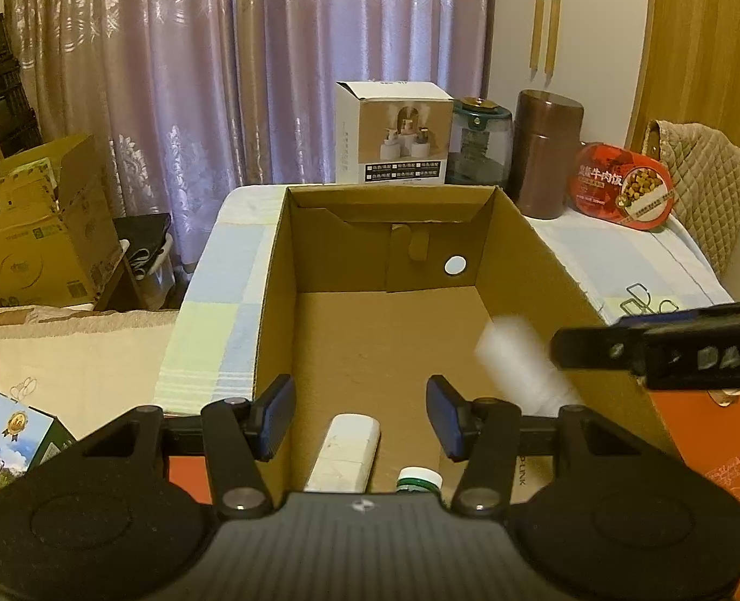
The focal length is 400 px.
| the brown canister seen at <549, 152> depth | 54.9 cm. |
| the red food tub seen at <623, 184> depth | 58.3 cm. |
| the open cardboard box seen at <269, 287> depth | 25.9 cm. |
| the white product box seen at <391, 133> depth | 49.2 cm. |
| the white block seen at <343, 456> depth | 27.6 cm. |
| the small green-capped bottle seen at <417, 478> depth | 26.5 cm. |
